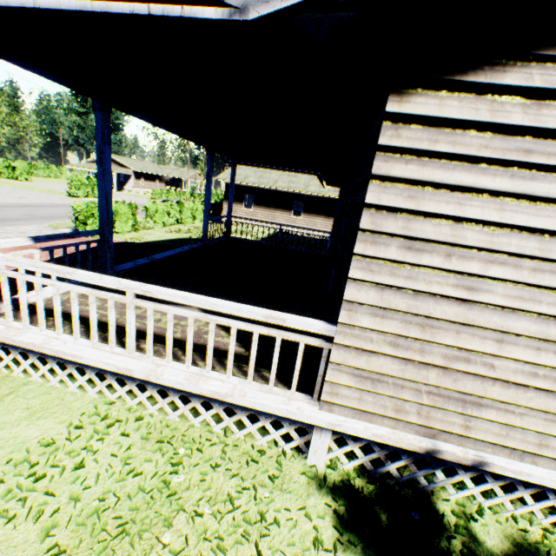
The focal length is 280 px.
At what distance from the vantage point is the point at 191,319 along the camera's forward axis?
3.21 meters

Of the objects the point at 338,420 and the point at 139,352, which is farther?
the point at 139,352

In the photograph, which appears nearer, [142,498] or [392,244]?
[392,244]

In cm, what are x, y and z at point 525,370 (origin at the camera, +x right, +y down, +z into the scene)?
(229, 86, 258)

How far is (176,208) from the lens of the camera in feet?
75.8

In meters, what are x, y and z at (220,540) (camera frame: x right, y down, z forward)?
(-0.50, 2.28, 2.41)

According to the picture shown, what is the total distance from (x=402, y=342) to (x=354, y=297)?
0.65 meters

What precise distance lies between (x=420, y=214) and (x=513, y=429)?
2.34 metres

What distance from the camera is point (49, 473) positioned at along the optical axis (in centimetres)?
281

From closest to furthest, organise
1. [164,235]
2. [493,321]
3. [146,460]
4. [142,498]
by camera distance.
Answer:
[493,321] → [142,498] → [146,460] → [164,235]

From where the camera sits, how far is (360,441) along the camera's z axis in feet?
10.5

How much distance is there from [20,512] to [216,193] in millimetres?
83142

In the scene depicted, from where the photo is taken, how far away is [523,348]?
2.53 metres

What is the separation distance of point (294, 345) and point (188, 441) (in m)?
2.00

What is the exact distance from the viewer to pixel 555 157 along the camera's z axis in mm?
2137

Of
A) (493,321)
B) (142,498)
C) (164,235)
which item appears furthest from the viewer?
(164,235)

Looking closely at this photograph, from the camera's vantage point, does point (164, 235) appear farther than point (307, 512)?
Yes

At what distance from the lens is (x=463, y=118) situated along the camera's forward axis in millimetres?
2184

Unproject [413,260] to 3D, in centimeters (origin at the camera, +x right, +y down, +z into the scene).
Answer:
(122, -16, 252)

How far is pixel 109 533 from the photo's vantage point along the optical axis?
2400 mm

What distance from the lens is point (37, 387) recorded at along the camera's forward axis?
3857 millimetres

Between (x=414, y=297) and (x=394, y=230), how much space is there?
0.66 meters

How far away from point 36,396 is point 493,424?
5.44 metres
